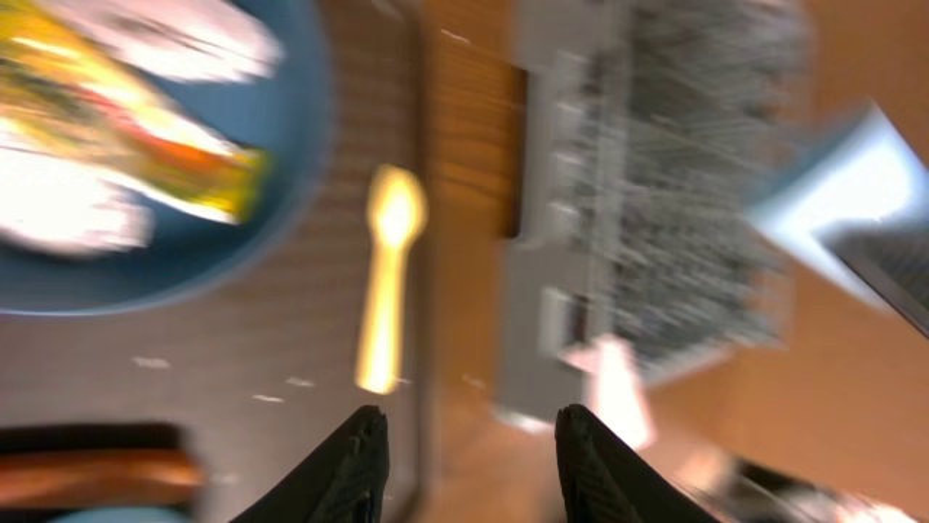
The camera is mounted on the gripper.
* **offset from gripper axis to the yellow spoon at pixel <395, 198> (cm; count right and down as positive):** (-5, 3)
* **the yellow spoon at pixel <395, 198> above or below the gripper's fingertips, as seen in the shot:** above
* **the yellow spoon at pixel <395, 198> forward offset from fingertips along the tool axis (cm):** 25
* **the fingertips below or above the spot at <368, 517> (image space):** above
